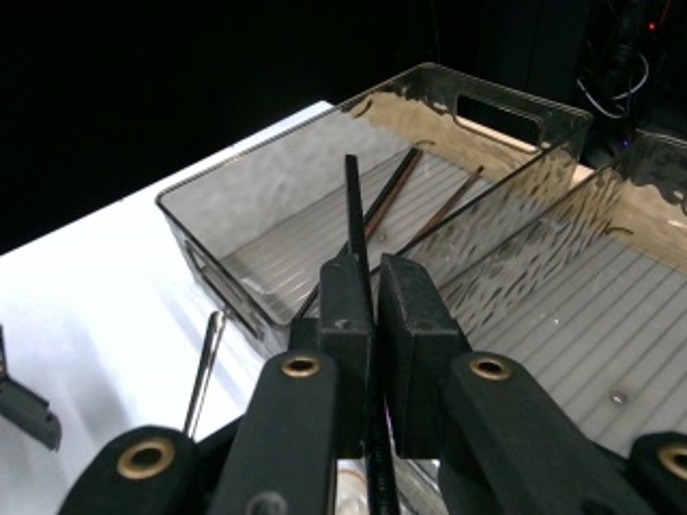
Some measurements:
the point at (445,361) distance to camera: 74 mm
shallower of the point at (258,295) and the point at (125,391): the point at (125,391)
line length the point at (374,432) to the point at (7,52): 793 mm
depth of the point at (258,314): 225 mm
proximity winner the point at (374,432) vs the point at (7,52): the point at (374,432)
depth at the point at (591,80): 1376 mm
point-to-point distance the point at (445,361)–the point at (258,314): 162 mm
